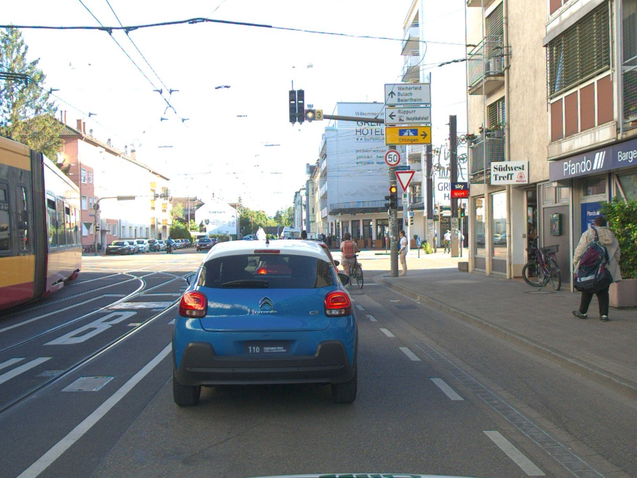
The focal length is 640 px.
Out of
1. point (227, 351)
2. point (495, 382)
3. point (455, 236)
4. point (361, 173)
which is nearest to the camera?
point (227, 351)

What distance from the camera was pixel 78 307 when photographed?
1431cm

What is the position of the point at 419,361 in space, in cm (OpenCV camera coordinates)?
(127, 147, 807)

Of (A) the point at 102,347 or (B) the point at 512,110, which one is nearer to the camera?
(A) the point at 102,347

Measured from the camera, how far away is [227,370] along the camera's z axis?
5.46m

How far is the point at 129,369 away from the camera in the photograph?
25.0 feet

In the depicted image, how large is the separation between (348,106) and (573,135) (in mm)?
61778

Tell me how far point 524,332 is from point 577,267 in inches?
61.7

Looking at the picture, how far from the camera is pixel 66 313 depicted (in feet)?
43.2

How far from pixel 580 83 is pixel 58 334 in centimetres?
1087

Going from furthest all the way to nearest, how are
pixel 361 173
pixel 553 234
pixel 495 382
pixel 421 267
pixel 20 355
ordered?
pixel 361 173 → pixel 421 267 → pixel 553 234 → pixel 20 355 → pixel 495 382

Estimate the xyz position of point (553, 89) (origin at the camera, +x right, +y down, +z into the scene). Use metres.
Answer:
(5.34, -3.25, 14.47)

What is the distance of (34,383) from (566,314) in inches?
325

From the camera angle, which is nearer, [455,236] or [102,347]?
[102,347]

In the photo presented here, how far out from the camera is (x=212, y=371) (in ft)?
17.7

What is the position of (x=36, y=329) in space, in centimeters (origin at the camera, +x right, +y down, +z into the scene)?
(-482, 147, 1115)

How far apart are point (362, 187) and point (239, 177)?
32.0 meters

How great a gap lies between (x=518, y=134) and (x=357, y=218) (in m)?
54.7

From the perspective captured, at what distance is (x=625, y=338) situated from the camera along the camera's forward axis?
8.38m

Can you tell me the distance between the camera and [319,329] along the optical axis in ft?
18.3

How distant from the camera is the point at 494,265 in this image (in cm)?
2093

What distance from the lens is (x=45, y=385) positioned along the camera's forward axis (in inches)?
271
